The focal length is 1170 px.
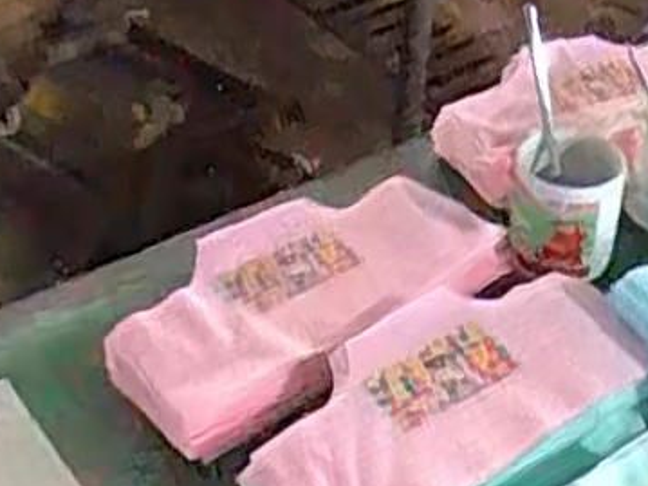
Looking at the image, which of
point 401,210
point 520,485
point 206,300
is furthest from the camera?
point 401,210

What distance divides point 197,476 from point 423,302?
0.640ft

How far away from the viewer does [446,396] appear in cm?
76.8

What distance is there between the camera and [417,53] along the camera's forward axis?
2.749 m

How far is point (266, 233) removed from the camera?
892 millimetres

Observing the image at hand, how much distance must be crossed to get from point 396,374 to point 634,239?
0.258 m

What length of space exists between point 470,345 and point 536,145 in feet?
0.632

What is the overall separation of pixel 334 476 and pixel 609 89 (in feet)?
1.697

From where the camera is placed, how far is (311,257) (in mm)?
884

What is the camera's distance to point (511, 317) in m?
0.820

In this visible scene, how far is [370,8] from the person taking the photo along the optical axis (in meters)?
2.738

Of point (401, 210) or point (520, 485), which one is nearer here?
point (520, 485)

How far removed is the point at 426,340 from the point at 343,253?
0.110 m

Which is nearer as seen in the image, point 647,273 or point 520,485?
point 520,485

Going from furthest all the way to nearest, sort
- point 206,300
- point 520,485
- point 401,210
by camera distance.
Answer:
1. point 401,210
2. point 206,300
3. point 520,485

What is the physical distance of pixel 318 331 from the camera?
0.812 meters

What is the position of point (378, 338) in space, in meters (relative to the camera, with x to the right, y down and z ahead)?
(0.037, 0.065, 0.802)

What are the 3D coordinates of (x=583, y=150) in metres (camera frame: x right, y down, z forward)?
(0.199, -0.070, 0.885)

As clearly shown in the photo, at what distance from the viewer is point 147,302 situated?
844 millimetres

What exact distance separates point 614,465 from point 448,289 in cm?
19.6

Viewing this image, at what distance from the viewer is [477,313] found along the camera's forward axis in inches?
32.31

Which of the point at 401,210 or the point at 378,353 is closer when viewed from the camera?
the point at 378,353

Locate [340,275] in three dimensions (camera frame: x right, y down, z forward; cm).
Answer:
(1.2, 2.4, 86.5)
